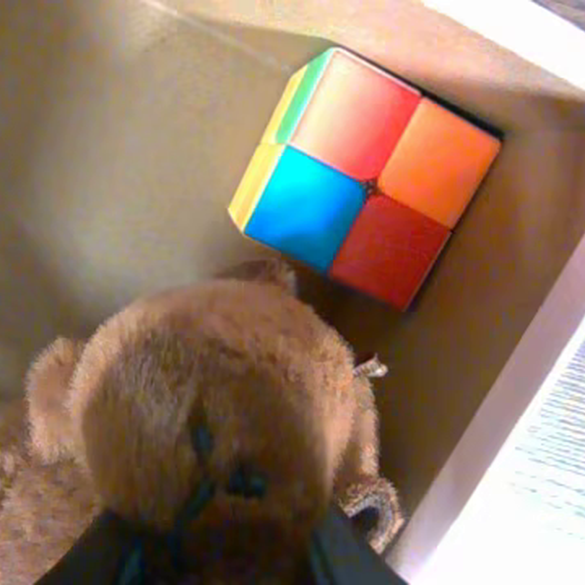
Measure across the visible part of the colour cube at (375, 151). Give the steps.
Actual span ≈ 4.9 cm
Edge pixels: (317, 268), (409, 85)
Apparent span = √((409 − 317)² + (268 − 85)²) = 205 px
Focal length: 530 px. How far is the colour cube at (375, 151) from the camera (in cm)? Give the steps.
Depth = focal length × actual span ÷ apparent span = 530 × 4.9 ÷ 205 = 12.7 cm
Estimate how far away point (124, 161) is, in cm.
17.7
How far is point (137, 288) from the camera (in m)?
0.188
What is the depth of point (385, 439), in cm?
13.0
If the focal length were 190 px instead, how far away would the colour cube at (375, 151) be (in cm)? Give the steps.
Depth = focal length × actual span ÷ apparent span = 190 × 4.9 ÷ 205 = 4.5 cm
